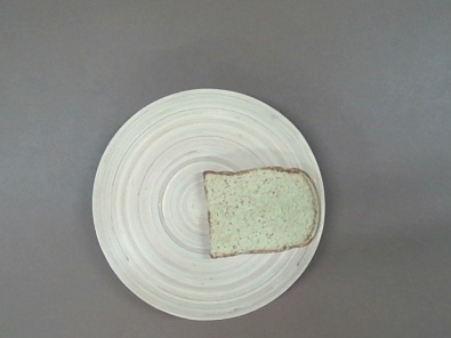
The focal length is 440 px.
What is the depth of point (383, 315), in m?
0.627
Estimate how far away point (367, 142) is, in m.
0.596
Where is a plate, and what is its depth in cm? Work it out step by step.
Pixel: (149, 201)
Opposite edges: (208, 89), (208, 319)
Apparent size = 319 - 89 = 230 px
Physical size ~ 30.1 cm
Distance = focal length * physical size / apparent size = 440 * 30.1 / 230 = 57.6 cm
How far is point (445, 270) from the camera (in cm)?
61.5
